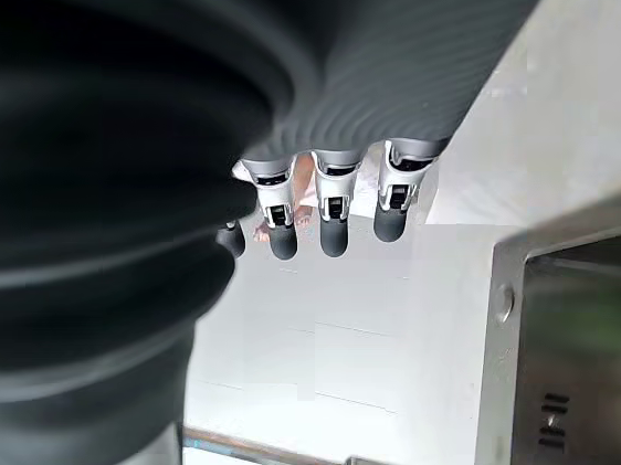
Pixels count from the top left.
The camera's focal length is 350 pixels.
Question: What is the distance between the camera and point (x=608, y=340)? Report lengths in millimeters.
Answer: About 311 mm.

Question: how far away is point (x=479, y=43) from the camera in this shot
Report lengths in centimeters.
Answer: 7.1 cm, roughly.

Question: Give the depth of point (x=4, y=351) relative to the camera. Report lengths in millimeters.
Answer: 48 mm or so.

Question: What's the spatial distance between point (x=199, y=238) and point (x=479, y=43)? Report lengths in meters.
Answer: The distance is about 0.066 m.

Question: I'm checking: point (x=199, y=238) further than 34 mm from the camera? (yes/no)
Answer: yes

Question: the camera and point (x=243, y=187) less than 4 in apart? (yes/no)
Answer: yes

